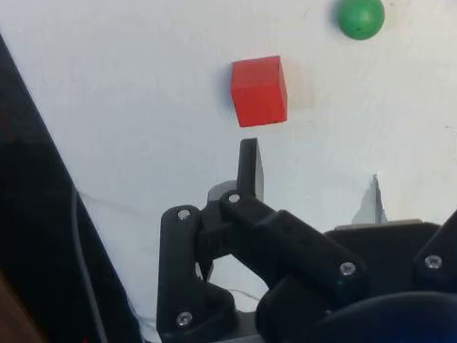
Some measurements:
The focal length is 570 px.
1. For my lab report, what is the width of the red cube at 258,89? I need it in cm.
around 5.4 cm
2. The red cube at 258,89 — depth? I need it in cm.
around 55.9 cm
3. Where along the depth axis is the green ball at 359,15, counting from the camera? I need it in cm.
around 51.6 cm
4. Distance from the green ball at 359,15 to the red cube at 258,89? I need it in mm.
around 117 mm
